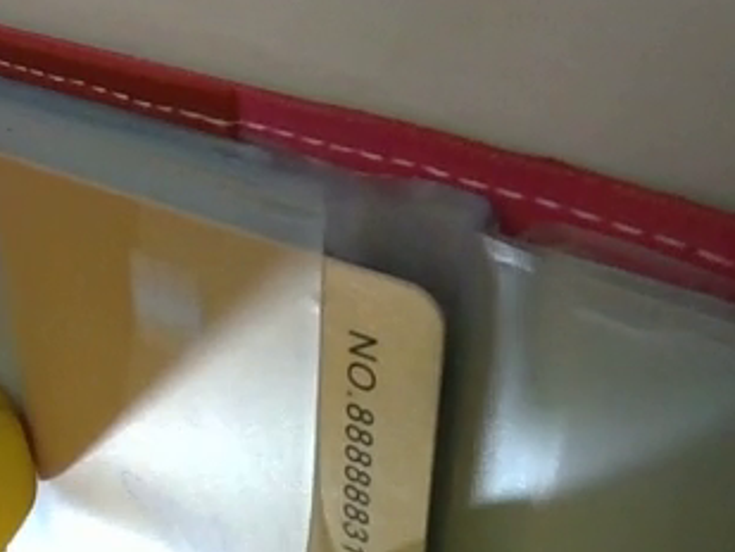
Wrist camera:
**Roughly how far is the point at (48,531) from the point at (89,243) in the actual scene?**
2 inches

**Tell me the distance from the viewpoint to the point at (253,258).**
3 inches

**How far are the point at (96,434) and the point at (391,251) from each other?**
2 inches

**Does the camera see the point at (48,531) from a shorter distance than the point at (357,477)? Write 1 for yes and 0 for no.**
0

**Going by depth from the camera, is the point at (391,251) the nearer one relative to the point at (96,434)? Write 1 for yes and 0 for no.**
1

**How far away from the viewer does the point at (89,243) sit?**
4 inches

**From where this photo was taken, how far away is the point at (217,27)?**
3 inches

